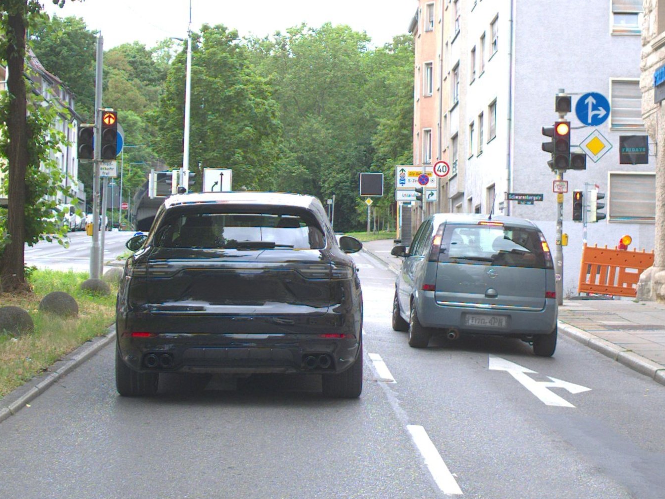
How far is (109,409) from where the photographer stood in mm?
12869

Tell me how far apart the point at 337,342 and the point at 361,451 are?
5.65 ft

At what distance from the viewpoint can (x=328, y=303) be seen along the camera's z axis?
12951mm

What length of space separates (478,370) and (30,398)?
5699 millimetres

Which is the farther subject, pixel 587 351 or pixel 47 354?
pixel 587 351

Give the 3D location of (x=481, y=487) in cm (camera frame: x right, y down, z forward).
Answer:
(84, 134, 966)

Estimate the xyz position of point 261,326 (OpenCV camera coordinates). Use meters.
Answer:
(-0.53, 0.57, 12.77)

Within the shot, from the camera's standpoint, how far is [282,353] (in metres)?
12.8

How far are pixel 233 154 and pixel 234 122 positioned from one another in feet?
4.71

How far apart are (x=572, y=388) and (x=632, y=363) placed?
12.0ft

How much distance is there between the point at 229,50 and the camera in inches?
2928

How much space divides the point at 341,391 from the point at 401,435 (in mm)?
1852

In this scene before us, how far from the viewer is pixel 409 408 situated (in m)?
13.5

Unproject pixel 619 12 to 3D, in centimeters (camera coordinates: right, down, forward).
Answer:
(831, -682, 4942)

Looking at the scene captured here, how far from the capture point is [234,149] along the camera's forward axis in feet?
244

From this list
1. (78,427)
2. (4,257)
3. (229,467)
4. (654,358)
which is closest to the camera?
(229,467)

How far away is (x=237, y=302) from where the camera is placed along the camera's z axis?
12933 mm

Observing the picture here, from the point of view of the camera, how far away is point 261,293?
42.1 feet

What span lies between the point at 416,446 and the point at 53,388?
3732 mm

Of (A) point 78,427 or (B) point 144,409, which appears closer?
(A) point 78,427

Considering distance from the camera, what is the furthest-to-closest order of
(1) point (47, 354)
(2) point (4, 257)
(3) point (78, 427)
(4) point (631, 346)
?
(2) point (4, 257), (4) point (631, 346), (1) point (47, 354), (3) point (78, 427)

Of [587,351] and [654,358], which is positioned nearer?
[654,358]

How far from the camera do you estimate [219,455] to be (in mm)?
10625
